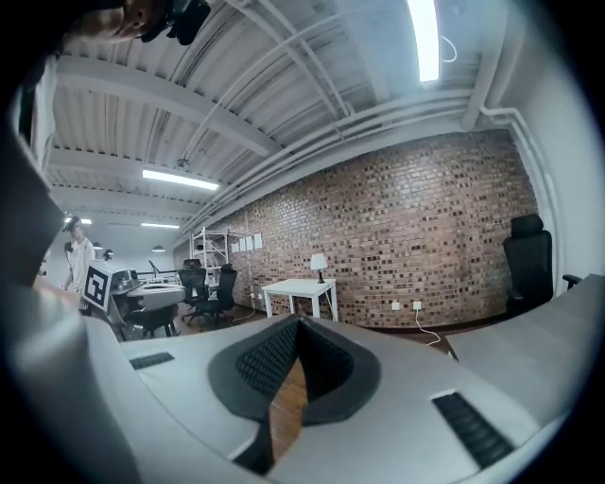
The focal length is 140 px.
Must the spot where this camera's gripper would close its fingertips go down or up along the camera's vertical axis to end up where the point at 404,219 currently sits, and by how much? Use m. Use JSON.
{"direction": "up", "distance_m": 0.280}

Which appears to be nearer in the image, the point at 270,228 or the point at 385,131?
the point at 385,131

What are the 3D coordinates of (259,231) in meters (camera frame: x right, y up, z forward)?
(-0.814, 0.169, 2.672)

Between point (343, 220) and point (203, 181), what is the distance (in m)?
2.163

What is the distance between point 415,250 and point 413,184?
75.5 centimetres

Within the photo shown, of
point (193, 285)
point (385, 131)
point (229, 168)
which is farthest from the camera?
point (229, 168)

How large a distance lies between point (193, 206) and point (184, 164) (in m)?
2.824

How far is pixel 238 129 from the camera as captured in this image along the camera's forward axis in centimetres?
138.2

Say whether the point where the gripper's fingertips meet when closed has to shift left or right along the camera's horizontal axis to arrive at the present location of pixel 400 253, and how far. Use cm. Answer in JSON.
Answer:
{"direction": "right", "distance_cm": 112.2}

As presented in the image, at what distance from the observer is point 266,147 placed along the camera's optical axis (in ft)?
5.740

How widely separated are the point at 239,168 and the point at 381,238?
2.753 meters

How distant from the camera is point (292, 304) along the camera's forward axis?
2.108 meters

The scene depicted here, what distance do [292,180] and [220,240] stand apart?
2.611m

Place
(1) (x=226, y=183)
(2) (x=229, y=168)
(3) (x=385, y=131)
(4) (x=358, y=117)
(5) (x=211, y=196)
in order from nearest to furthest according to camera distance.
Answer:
(4) (x=358, y=117)
(3) (x=385, y=131)
(2) (x=229, y=168)
(1) (x=226, y=183)
(5) (x=211, y=196)

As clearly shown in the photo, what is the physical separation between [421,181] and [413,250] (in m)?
0.808

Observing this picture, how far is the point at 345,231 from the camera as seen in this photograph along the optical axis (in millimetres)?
1778

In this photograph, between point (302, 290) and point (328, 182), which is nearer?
point (302, 290)

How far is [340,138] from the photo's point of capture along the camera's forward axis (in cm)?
155.5

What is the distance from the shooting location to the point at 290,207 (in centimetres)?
226.9

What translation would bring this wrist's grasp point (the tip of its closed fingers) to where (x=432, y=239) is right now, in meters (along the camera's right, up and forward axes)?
(1.421, 0.055, 1.106)

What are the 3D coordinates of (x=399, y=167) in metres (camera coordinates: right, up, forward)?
(1.172, 0.865, 1.396)

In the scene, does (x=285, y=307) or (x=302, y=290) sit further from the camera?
(x=285, y=307)

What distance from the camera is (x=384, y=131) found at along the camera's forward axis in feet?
4.762

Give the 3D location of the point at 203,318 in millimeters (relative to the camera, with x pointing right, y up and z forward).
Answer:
(-1946, -1558, 2280)

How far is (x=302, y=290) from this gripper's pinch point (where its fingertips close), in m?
1.459

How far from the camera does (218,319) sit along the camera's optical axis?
2026 millimetres

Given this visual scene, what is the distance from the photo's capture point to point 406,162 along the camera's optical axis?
1341 millimetres
